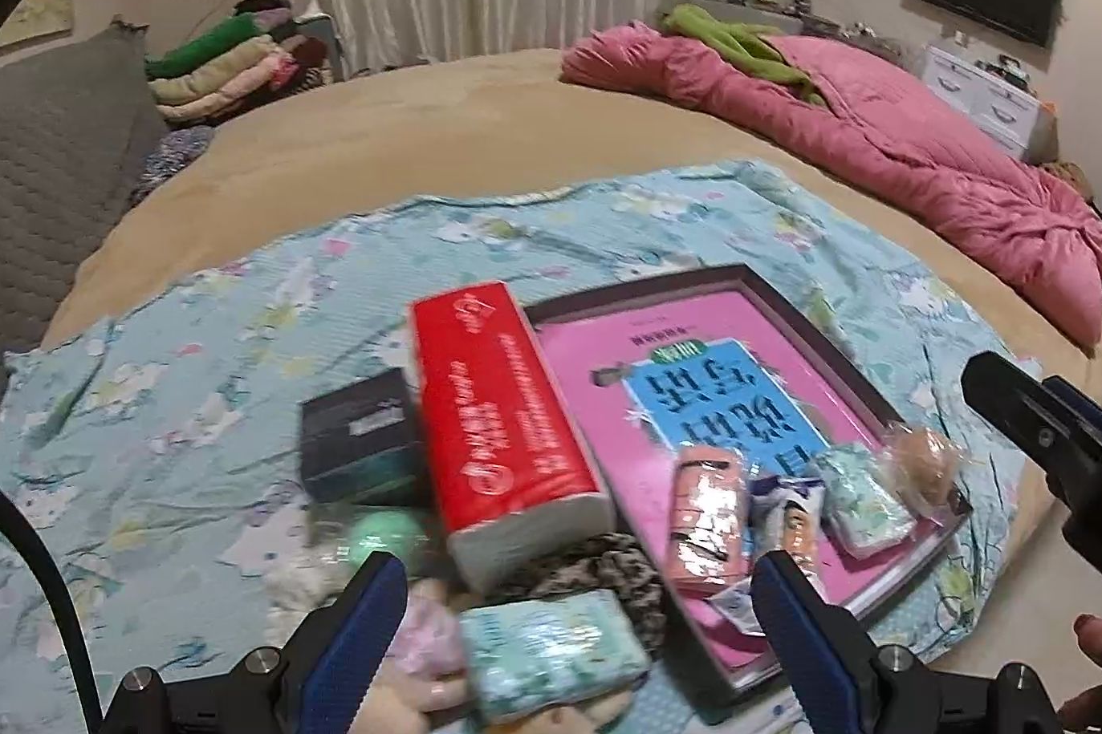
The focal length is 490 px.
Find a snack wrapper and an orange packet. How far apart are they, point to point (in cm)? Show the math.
Snack wrapper: at (789, 529), depth ≈ 25.0 cm
Orange packet: at (709, 521), depth ≈ 27.1 cm
Offset in the image plane ≈ 4.2 cm
Depth offset = 27.1 - 25.0 = 2.1 cm
Straight-line distance = sqrt(offset in the image plane^2 + depth offset^2) = sqrt(4.2^2 + 2.1^2) = 4.7 cm
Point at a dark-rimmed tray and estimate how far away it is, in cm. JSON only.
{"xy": [759, 309], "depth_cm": 43.1}
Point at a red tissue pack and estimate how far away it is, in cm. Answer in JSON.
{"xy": [500, 416], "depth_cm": 23.8}
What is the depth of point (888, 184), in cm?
62.5
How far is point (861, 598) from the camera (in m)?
0.25
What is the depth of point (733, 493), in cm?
28.1
